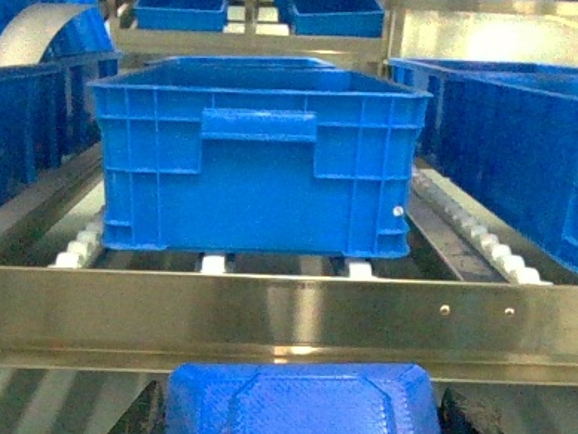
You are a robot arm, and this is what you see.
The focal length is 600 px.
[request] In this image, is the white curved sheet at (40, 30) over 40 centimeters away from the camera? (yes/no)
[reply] yes
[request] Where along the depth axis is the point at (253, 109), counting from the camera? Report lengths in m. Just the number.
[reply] 0.549
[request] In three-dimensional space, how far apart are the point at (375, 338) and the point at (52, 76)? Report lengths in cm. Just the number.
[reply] 62.2
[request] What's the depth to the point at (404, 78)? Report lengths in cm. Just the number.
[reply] 125.1
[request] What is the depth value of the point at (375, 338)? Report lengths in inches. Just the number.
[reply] 21.0
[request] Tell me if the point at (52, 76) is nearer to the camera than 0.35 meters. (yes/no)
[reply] no
